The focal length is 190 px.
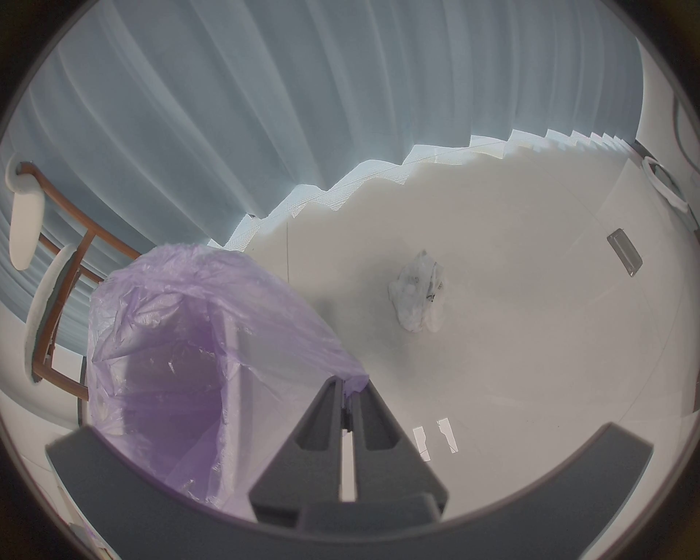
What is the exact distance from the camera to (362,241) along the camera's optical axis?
1.288ft

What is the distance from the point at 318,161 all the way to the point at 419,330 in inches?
17.21

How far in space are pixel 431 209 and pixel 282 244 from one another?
1.217 ft

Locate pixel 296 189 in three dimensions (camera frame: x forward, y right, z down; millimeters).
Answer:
(546, -165, -288)

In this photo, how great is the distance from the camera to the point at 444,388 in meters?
0.23

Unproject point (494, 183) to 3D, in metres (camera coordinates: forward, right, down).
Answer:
(0.357, 0.353, -0.236)

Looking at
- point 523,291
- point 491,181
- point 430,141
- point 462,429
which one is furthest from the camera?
point 430,141

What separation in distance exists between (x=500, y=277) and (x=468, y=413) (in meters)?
0.22

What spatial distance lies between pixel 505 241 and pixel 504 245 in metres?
0.01

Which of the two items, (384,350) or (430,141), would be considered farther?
(430,141)

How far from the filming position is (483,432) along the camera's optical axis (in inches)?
6.87

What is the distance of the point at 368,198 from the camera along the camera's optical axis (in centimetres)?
45.2

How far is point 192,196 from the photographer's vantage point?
0.40m

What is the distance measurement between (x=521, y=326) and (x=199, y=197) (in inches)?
30.41

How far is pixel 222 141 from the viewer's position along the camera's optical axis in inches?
12.52

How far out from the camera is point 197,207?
0.42 meters

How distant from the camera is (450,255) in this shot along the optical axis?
12.53 inches

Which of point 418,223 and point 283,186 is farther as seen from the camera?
point 283,186

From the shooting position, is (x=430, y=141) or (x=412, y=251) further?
(x=430, y=141)

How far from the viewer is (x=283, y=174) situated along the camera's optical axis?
19.10 inches

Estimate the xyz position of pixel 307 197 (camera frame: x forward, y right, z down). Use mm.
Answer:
(545, -130, -257)

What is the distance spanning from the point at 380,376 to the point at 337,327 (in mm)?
110

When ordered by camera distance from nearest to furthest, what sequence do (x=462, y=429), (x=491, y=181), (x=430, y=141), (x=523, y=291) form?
(x=462, y=429) → (x=523, y=291) → (x=491, y=181) → (x=430, y=141)
